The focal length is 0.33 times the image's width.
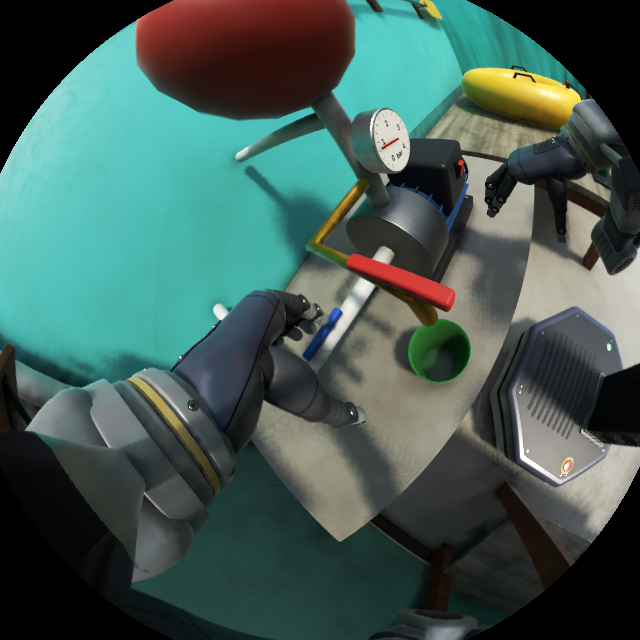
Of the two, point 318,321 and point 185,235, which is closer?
point 318,321

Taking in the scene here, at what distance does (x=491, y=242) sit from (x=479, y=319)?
0.565 feet

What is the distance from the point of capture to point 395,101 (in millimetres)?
455

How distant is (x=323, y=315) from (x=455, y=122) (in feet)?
4.210

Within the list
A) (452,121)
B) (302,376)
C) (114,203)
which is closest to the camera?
(302,376)

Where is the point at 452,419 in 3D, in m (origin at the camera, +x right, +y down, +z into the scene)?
(0.199, 0.150, 0.251)

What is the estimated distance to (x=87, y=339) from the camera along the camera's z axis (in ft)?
0.807

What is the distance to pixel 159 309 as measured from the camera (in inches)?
13.96

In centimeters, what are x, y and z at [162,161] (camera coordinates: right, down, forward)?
(-28.5, -28.6, 23.0)

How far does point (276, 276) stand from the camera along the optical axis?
526mm

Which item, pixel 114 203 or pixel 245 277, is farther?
pixel 245 277

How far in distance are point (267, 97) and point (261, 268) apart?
1.331 ft

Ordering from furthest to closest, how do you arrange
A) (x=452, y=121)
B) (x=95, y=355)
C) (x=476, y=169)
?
(x=452, y=121), (x=476, y=169), (x=95, y=355)

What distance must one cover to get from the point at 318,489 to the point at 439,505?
605mm

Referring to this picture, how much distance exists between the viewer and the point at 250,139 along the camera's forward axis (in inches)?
12.31

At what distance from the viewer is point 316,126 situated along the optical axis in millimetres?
160

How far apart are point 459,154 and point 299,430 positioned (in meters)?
0.561

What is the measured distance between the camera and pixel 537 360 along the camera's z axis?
13.50 inches

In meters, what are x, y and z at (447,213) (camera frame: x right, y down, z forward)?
(0.203, -0.170, 0.266)

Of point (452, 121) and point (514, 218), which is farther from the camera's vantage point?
point (452, 121)

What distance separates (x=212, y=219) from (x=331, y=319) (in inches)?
12.44

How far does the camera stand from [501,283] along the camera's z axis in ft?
0.899

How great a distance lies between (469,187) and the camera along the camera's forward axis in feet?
1.200
